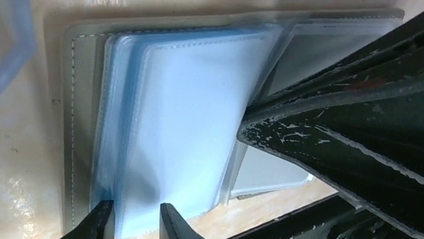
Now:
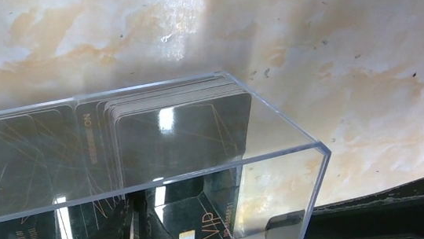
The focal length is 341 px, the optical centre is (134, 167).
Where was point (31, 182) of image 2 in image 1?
out of view
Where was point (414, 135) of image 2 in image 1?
out of view
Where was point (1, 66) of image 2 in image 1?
out of view
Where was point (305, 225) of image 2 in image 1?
moved
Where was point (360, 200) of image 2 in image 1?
moved
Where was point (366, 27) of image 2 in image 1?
out of view
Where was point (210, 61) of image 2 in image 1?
out of view
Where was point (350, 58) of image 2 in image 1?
out of view
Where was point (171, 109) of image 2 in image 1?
out of view
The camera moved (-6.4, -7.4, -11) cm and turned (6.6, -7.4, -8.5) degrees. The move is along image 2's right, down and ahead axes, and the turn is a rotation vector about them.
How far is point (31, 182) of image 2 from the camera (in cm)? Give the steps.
Same point in image 1: out of view, so can't triangulate
Estimated depth ≈ 13.9 cm
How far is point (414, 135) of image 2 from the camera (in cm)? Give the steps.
Same point in image 1: out of view, so can't triangulate
Estimated depth ≈ 19.9 cm
